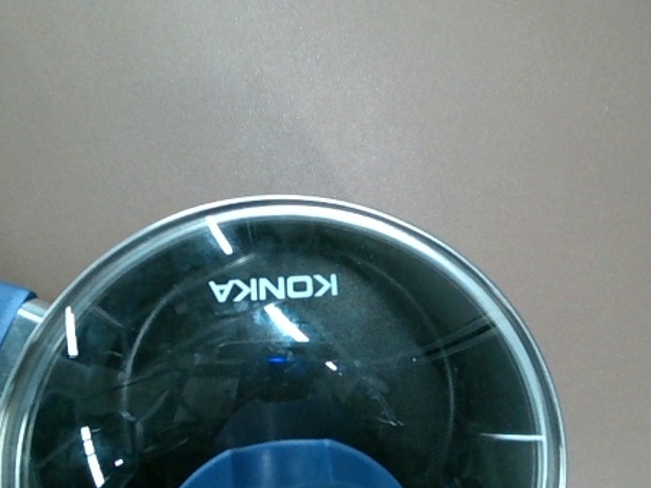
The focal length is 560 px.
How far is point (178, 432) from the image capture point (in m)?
0.16

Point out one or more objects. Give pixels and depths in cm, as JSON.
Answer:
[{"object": "lid", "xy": [342, 347], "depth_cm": 17.0}]

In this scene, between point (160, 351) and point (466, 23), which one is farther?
point (466, 23)

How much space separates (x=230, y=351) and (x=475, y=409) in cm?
7.8

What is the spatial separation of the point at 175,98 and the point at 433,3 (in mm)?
124

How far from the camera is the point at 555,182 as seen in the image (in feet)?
0.85

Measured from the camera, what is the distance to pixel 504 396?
0.17 m

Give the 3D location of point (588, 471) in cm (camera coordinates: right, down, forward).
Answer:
(12.5, 10.8, 25.7)

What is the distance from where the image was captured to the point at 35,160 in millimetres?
246

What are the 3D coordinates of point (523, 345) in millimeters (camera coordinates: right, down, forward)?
(59, 30, 163)

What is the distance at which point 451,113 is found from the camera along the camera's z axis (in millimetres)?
258

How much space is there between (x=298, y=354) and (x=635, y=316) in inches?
7.15

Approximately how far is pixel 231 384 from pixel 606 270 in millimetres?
189

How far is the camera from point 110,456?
6.54 inches

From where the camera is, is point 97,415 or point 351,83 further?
point 351,83

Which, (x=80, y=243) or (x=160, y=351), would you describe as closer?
(x=160, y=351)

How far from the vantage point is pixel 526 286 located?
25.8cm

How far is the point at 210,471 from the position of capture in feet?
0.42
